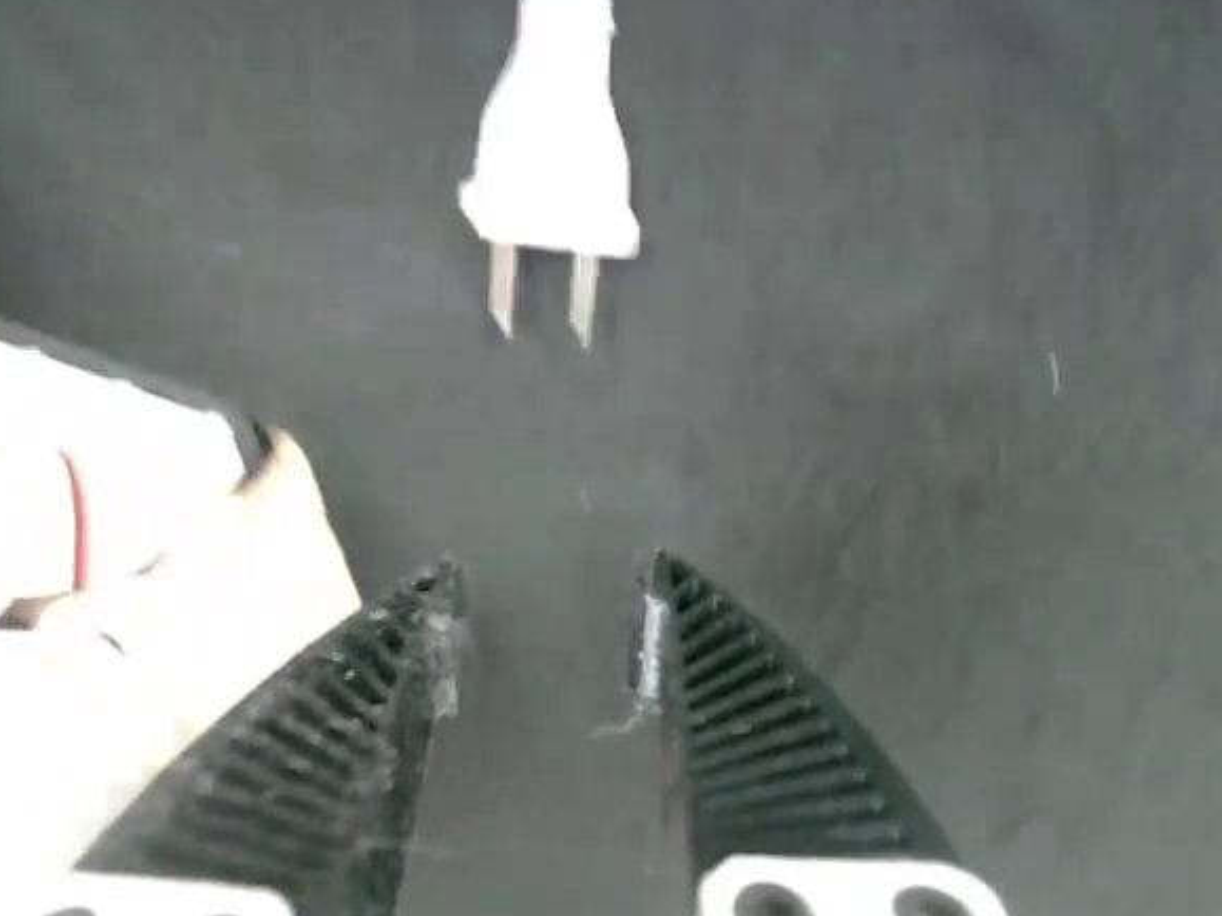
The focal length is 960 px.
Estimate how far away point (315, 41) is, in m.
0.14
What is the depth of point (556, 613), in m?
0.18
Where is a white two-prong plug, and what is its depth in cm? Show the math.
Location: (551, 174)
Edges: (474, 170), (627, 152)
Span in pixels = √((627 − 474)² + (170 − 152)²) = 154 px
Physical span ≈ 2.3 cm
Distance = focal length × physical span ÷ span in pixels = 960 × 2.3 ÷ 154 = 14.3 cm
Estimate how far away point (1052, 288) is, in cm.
15.6
